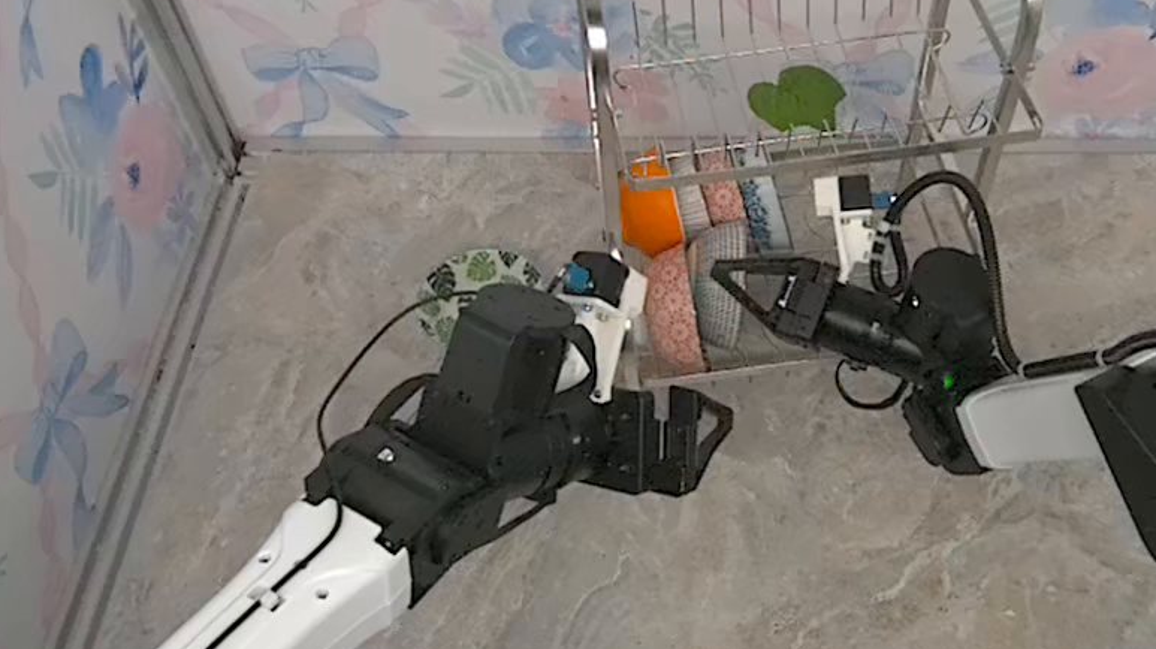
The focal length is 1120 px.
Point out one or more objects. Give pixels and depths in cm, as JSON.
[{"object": "white bowl orange outside", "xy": [654, 226], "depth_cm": 100.9}, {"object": "green leaf pattern bowl", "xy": [446, 281], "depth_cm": 106.0}, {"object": "green leaf-shaped dish", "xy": [802, 96], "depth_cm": 88.2}]
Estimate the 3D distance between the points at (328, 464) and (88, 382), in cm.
57.0
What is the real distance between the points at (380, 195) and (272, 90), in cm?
17.3
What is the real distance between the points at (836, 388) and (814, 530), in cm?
13.9
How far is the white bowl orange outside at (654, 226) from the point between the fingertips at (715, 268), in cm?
10.5
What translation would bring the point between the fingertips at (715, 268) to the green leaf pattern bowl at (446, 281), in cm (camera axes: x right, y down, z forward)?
-25.3, 1.4, 13.3
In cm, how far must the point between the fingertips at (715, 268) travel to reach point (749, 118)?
13.1
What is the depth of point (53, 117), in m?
0.962
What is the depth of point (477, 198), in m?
1.185
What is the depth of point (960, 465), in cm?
82.0
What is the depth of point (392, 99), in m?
1.226
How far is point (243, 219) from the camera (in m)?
1.189
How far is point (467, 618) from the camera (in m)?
0.900
